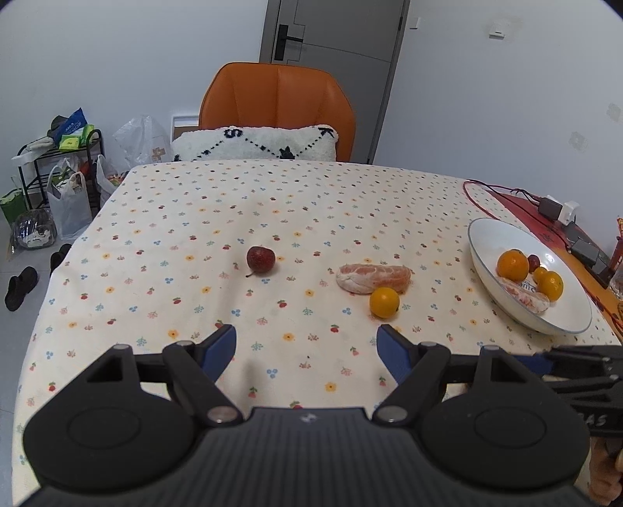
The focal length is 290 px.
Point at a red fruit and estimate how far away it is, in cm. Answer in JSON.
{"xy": [260, 259], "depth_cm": 24.6}
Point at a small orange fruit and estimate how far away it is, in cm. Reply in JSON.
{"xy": [539, 272], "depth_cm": 30.0}
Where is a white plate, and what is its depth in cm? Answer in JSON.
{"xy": [502, 238], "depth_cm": 35.0}
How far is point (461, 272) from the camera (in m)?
0.308
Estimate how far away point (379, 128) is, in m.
1.893
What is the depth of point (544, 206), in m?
0.564
